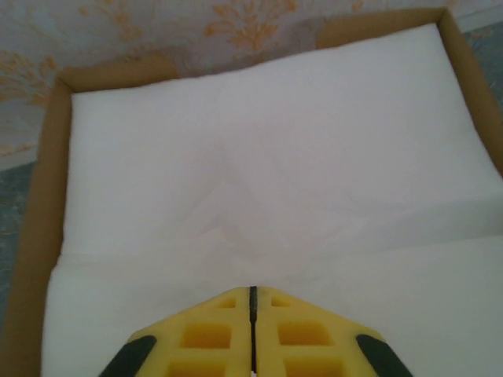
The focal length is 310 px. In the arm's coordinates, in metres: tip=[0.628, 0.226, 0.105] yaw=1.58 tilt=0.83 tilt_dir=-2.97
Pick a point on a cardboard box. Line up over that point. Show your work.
Cardboard box: at (41, 239)
Where the gripper would land: (270, 301)
Offset right in the picture ≈ -0.106 m
Offset up in the picture ≈ 0.027 m
Picture right, in the arm's axes = (cos(yaw), sin(yaw)) = (cos(1.58), sin(1.58)) = (-0.009, 1.000)
Picture up, in the arm's axes = (-sin(yaw), cos(yaw)) = (-1.000, -0.009)
Move = offset right * picture right + offset up * picture up = -0.106 * (-0.009, 1.000) + 0.027 * (-1.000, -0.009) = (-0.026, -0.106) m
New position = tip + move = (0.628, 0.226) + (-0.026, -0.106) = (0.602, 0.120) m
Length of the move = sqrt((-0.026)^2 + (-0.106)^2) = 0.109 m
Already lined up (within 0.02 m)? 0.109 >= 0.02, so no
